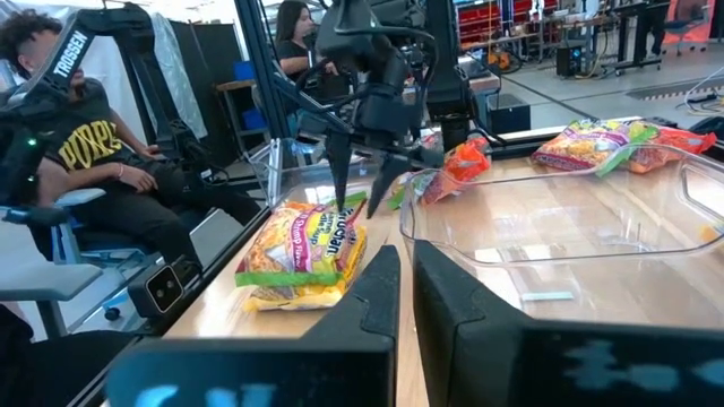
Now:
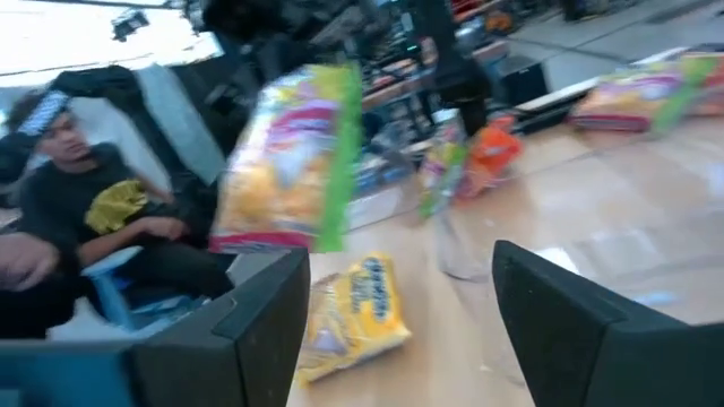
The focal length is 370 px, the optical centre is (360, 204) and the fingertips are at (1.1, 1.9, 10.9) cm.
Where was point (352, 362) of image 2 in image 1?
[293, 307]
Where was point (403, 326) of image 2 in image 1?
[340, 294]
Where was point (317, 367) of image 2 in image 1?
[265, 300]
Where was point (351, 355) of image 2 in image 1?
[294, 301]
